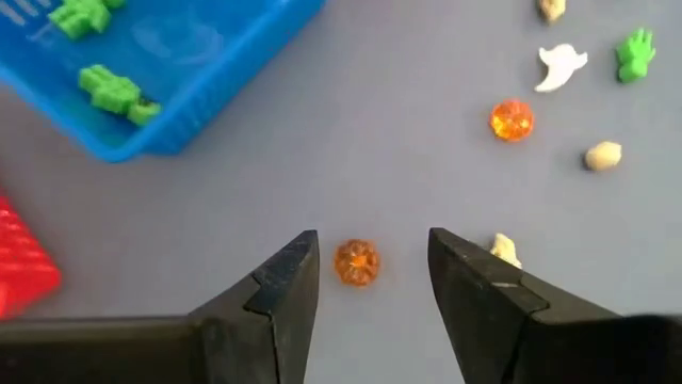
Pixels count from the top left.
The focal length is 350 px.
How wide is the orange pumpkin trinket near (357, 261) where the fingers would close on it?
Close to 22 millimeters.

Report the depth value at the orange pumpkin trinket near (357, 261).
167 millimeters or so.

